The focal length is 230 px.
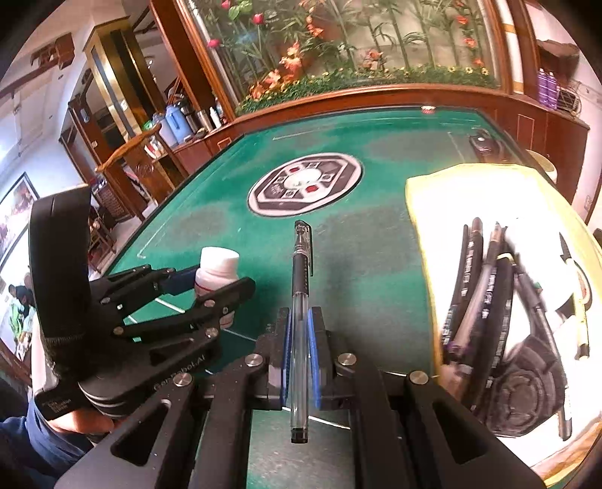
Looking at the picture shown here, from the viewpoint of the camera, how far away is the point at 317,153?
0.43m

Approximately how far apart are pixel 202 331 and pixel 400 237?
19.7 cm

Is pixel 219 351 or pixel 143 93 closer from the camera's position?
pixel 219 351

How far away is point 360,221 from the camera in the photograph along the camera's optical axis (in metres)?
0.25

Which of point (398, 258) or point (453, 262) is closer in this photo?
point (453, 262)

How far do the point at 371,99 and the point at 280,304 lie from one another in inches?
49.43

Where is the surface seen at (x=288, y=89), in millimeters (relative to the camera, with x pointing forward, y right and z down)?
(1174, -71, -1018)

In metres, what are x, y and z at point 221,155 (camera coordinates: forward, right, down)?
(0.671, -0.256, -0.315)

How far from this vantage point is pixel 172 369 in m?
0.09

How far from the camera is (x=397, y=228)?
0.750 ft

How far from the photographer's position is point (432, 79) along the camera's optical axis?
2.712 ft

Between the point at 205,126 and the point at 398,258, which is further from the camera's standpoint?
the point at 205,126

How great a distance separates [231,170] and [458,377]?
1.849ft

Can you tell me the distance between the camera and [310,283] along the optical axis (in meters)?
0.22

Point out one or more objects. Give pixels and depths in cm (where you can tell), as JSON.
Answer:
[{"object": "clear-barrelled black pen", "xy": [300, 301]}, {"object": "yellow-edged tray", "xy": [421, 233], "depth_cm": 20.5}]

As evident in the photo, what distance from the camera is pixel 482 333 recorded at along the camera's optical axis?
0.11 meters

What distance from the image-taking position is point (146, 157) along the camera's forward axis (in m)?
0.99

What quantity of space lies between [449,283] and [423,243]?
0.05 metres
